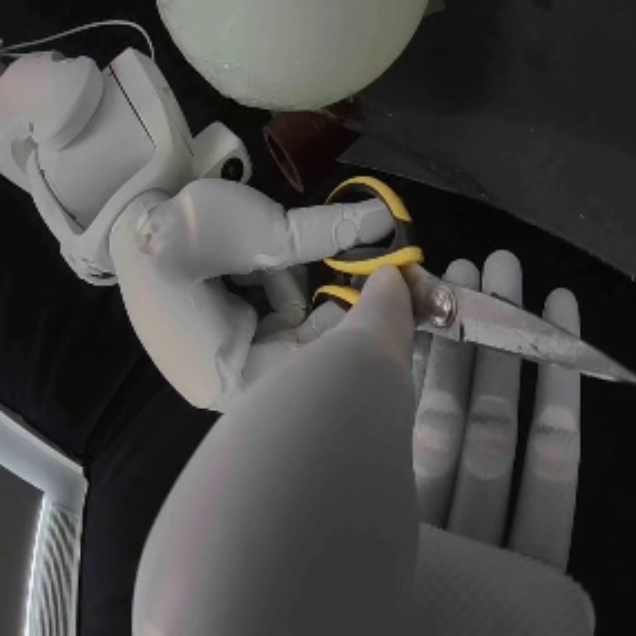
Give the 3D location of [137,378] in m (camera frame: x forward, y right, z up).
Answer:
(1.385, -0.926, -0.223)

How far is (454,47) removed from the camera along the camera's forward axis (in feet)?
0.550

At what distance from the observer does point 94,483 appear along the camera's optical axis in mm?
1300

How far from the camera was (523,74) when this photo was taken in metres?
0.136

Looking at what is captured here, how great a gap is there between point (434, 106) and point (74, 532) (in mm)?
1935

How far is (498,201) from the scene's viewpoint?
21.1 cm

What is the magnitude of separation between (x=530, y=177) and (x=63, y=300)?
160.8 centimetres

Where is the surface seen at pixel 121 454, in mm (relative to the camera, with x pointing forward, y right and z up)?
(1227, -957, -496)

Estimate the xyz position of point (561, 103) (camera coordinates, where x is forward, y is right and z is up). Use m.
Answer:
(0.125, 0.134, 0.103)

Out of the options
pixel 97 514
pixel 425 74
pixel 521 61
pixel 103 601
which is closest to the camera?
pixel 521 61

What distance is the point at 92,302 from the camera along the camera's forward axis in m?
1.181

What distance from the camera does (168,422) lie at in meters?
1.059

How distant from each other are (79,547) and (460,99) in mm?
1917

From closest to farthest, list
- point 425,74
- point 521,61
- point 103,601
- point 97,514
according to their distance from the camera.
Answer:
point 521,61 < point 425,74 < point 103,601 < point 97,514

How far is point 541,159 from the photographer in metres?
0.157

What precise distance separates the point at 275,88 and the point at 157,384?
4.686 ft

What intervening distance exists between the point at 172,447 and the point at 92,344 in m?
0.706

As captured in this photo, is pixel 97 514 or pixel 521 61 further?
pixel 97 514

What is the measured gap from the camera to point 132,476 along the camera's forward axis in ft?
3.475

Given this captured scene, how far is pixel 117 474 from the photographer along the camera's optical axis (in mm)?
1164

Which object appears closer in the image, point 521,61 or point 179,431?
point 521,61
